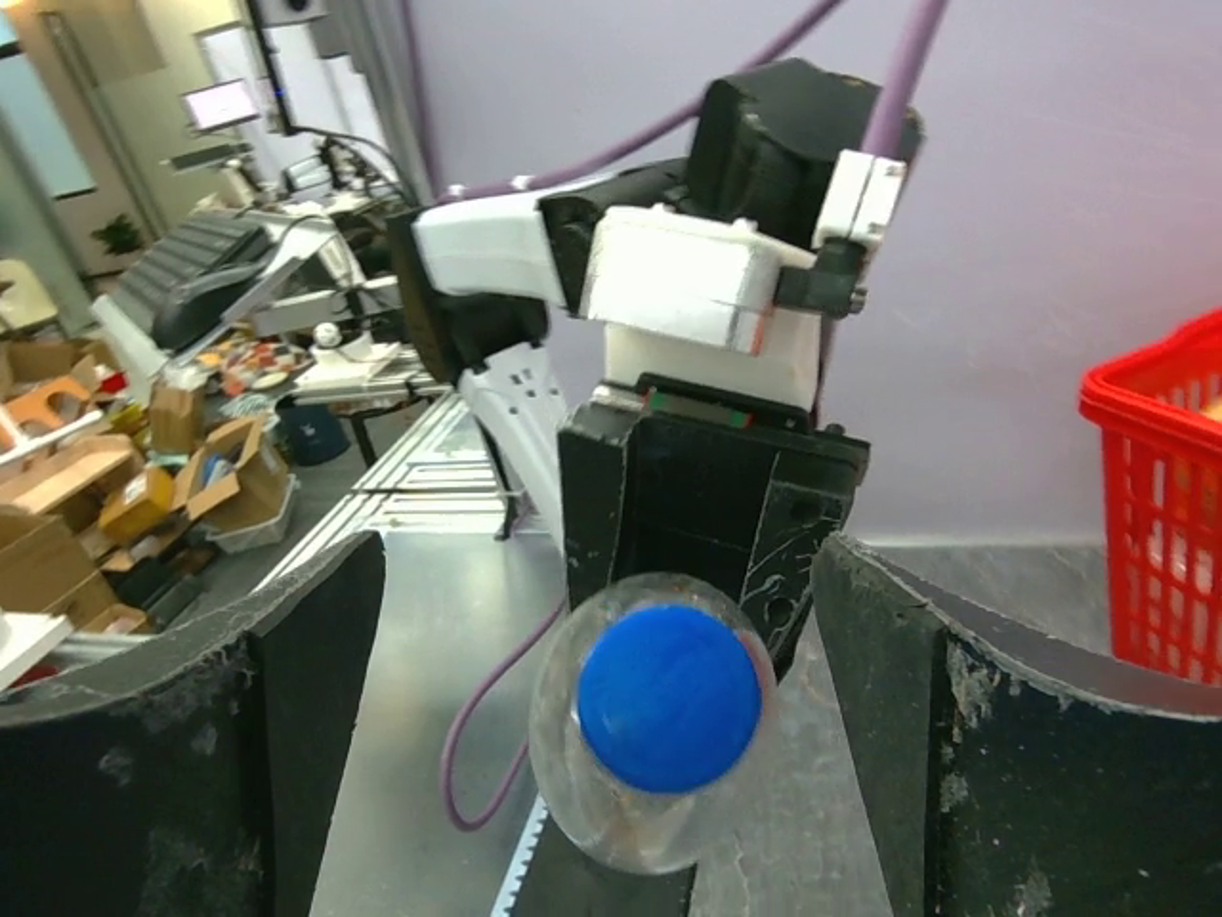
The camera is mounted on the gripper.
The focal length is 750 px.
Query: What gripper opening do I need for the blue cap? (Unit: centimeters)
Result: about 2.9 centimetres
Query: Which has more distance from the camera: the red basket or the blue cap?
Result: the red basket
